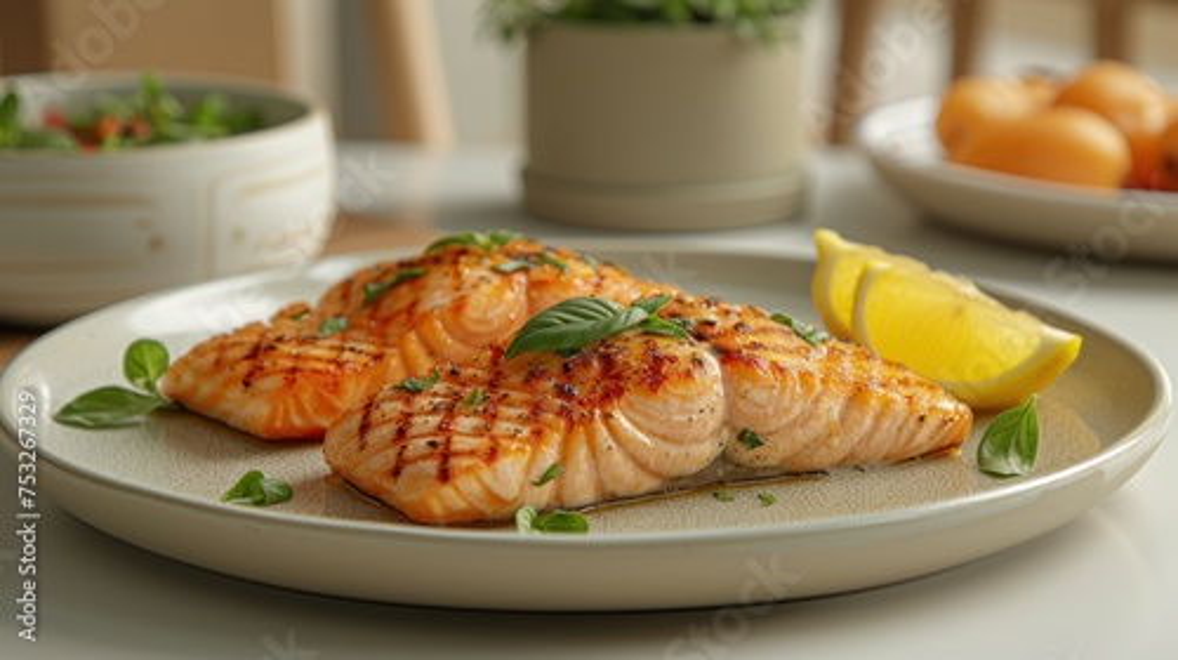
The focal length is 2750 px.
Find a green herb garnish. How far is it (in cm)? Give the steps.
Pixel: (590, 324)
Edge pixels: (512, 340), (682, 326)
Size in the image = √((682 − 512)² + (340 − 326)²) = 171 px
True size ≈ 4.1 cm
Depth = focal length × true size ÷ size in the image = 2750 × 4.1 ÷ 171 = 65.9 cm
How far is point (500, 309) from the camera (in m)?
0.722
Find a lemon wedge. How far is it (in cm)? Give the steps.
Pixel: (957, 335)
Edge pixels: (854, 293), (1061, 373)
Size in the image = √((1061 − 854)² + (373 − 293)²) = 222 px
True size ≈ 5.9 cm
Depth = focal length × true size ÷ size in the image = 2750 × 5.9 ÷ 222 = 73.1 cm
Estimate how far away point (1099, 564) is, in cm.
64.3
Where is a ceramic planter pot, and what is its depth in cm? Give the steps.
Pixel: (663, 128)
Edge pixels: (528, 119), (802, 137)
Size in the image = √((802 − 528)² + (137 − 119)²) = 275 px
True size ≈ 10.0 cm
Depth = focal length × true size ÷ size in the image = 2750 × 10.0 ÷ 275 = 100.0 cm
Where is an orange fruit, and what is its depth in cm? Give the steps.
Pixel: (1051, 149)
Edge pixels: (960, 144), (1129, 152)
Size in the image = √((1129 − 960)² + (152 − 144)²) = 169 px
True size ≈ 6.1 cm
Depth = focal length × true size ÷ size in the image = 2750 × 6.1 ÷ 169 = 99.3 cm
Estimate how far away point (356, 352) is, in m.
0.711
